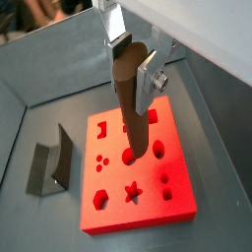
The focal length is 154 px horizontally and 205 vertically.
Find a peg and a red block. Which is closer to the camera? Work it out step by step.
Peg: pixel (131, 108), depth ≈ 15.5 cm
Red block: pixel (149, 187), depth ≈ 31.6 cm
Comparison: 15.5 < 31.6
Answer: peg
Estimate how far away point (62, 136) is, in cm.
42.8
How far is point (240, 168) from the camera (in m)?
0.325
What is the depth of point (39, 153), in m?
0.458
